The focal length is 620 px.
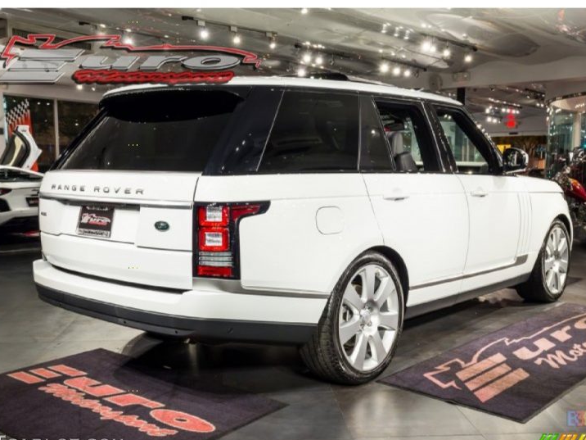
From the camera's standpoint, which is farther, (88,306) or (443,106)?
(443,106)

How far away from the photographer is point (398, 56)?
1500 cm

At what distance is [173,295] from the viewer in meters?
2.93

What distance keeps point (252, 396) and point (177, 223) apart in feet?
3.55

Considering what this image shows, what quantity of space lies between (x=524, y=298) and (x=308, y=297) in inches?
130

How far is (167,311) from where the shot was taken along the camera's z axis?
291 cm

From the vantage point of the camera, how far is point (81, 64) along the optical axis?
369 cm

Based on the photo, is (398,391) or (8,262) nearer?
(398,391)

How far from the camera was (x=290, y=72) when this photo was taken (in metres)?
16.8

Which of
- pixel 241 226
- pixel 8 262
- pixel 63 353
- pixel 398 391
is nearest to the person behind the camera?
pixel 241 226

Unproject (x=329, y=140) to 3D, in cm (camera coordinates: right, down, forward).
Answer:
(20, -44, 340)

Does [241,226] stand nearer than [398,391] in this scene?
Yes

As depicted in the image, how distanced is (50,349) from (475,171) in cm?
338

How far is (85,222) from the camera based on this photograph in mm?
3284

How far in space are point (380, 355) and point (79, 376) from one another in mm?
1760

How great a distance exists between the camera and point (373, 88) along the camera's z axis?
375 cm

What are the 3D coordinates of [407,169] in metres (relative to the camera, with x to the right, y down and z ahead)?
(0.71, -0.31, 3.84)

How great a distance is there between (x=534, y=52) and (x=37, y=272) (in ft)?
44.1

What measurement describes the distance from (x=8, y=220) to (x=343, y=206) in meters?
6.86

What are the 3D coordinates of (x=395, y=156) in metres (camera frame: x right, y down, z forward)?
(0.64, -0.39, 3.87)

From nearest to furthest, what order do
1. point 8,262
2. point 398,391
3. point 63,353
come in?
1. point 398,391
2. point 63,353
3. point 8,262

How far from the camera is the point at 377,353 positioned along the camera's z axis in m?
3.56

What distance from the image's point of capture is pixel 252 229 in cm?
288
